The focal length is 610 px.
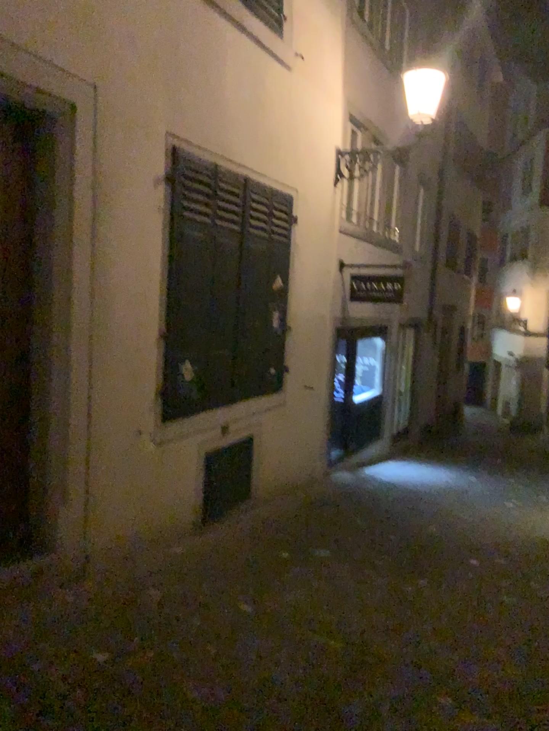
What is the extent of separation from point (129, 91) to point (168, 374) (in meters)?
1.98

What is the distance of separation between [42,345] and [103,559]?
141 cm

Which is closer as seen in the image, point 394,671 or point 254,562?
point 394,671

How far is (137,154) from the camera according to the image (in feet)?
13.2

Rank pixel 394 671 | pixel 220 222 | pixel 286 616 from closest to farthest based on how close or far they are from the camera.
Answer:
1. pixel 394 671
2. pixel 286 616
3. pixel 220 222

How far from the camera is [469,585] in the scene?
4141mm

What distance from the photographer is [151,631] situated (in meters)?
3.26

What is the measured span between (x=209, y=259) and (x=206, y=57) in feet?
4.98

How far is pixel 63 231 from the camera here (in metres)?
3.53

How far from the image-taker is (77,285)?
3646 mm

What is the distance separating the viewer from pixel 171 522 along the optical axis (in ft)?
15.6

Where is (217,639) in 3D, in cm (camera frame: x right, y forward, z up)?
(-29, 317, -147)

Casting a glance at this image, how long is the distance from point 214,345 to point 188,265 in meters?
0.69

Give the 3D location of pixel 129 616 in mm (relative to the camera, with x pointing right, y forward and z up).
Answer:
(-801, 3365, -1438)

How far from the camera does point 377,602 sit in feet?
12.9

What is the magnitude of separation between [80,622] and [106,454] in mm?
1113

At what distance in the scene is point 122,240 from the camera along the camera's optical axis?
3.97 metres

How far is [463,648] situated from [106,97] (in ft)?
12.5

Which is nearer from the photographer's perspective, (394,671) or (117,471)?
(394,671)

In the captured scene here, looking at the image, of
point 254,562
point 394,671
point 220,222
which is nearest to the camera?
point 394,671

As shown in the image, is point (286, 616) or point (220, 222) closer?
point (286, 616)

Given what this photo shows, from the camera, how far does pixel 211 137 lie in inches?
187

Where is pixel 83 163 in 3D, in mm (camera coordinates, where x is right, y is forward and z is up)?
(-1125, 3588, 1151)
